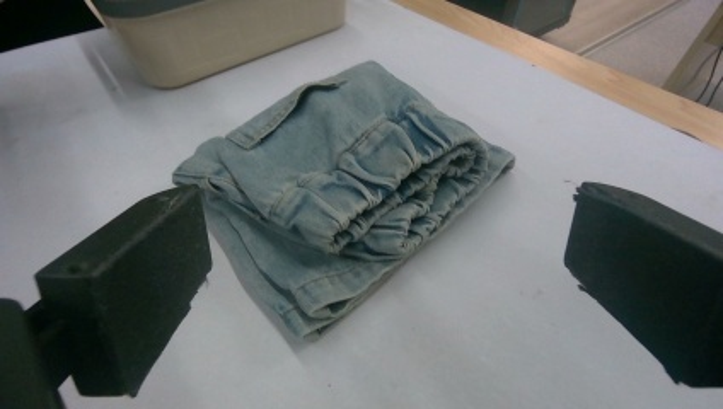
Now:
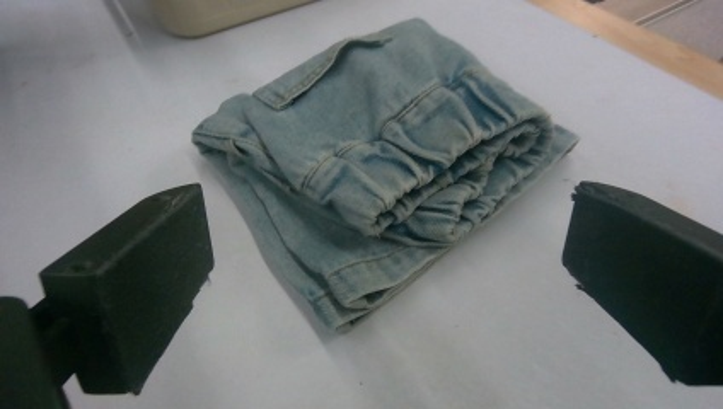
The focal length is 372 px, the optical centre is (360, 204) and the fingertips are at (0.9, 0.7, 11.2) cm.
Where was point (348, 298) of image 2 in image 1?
[312, 308]
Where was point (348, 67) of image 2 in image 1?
[309, 108]
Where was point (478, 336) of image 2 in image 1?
[432, 336]
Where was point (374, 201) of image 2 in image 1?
[330, 223]
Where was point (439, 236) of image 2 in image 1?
[391, 249]
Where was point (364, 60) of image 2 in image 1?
[321, 101]
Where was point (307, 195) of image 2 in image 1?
[275, 222]
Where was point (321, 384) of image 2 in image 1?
[293, 388]
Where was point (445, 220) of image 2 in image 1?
[396, 235]
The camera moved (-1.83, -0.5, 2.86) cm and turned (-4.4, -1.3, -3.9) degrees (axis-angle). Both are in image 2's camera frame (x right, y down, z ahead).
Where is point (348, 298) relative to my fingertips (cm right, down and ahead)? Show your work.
Same point in image 1: (312, 308)
Lens distortion: small
Without the rotation = (312, 308) rotated by (4.4, 1.3, 3.9) degrees = (315, 274)
Shift in x = 315 - 348 = -33 px
Pixels from centre = 315 - 360 = -45 px
Depth = (focal length · move right - pixels from centre · move ahead) / shift = (372 · (-1.83) - (-45) · 2.86) / (-33) = (-680.76 - (-128.7)) / (-33) = -552.06 / (-33) = 16.7 cm
Right of the camera = (x - centre x) · depth / focal length = (348 - 360) · 16.7 / 372 = -0.5 cm
Down from the camera = (y - centre y) · depth / focal length = (298 - 204) · 16.7 / 372 = 4.2 cm
From the fingertips = (right, down, depth) - fingertips = (-0.5, 4.2, 16.7) - (0.9, 0.7, 11.2) = (-1.4, 3.5, 5.5) cm
Would the fingertips close on that exact spot? no
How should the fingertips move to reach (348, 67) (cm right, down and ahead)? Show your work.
Same point in image 1: (309, 108)
Lens distortion: small
Without the rotation = (309, 108) rotated by (4.4, 1.3, 3.9) degrees = (324, 74)
Shift in x = 324 - 348 = -24 px
Pixels from centre = 324 - 360 = -36 px
Depth = (focal length · move right - pixels from centre · move ahead) / shift = (372 · (-1.83) - (-36) · 2.86) / (-24) = (-680.76 - (-102.96)) / (-24) = -577.8 / (-24) = 24.1 cm
Right of the camera = (x - centre x) · depth / focal length = (348 - 360) · 24.1 / 372 = -0.8 cm
Down from the camera = (y - centre y) · depth / focal length = (67 - 204) · 24.1 / 372 = -8.9 cm
From the fingertips = (right, down, depth) - fingertips = (-0.8, -8.9, 24.1) - (0.9, 0.7, 11.2) = (-1.7, -9.6, 12.9) cm
Would the fingertips close on that exact spot? no
